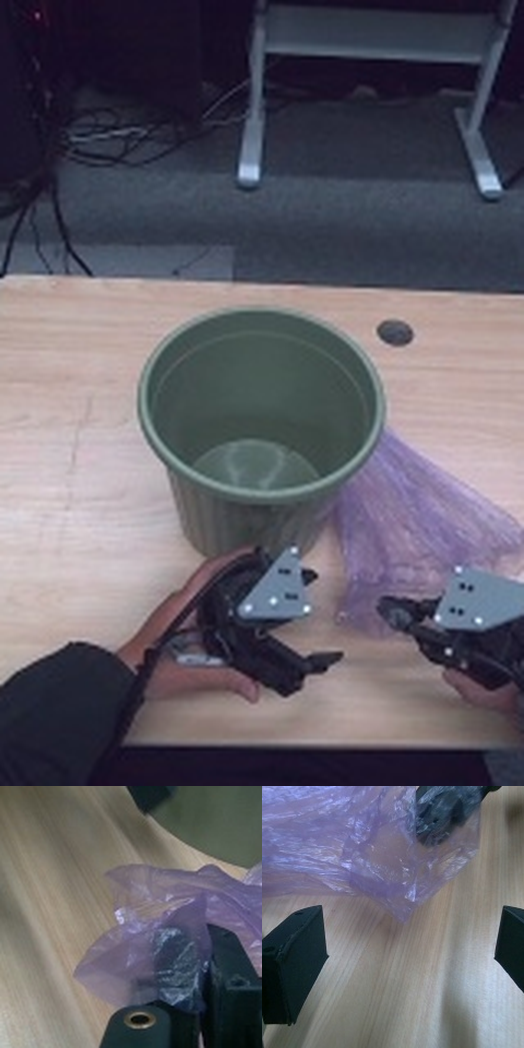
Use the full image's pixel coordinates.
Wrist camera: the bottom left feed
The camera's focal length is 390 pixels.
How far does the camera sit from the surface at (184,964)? About 91 mm.
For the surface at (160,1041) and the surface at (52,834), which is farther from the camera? The surface at (52,834) is deeper.
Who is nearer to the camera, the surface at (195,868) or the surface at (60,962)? It's the surface at (60,962).
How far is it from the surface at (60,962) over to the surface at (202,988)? About 87 mm apart.
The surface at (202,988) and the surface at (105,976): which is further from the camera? Farther: the surface at (105,976)
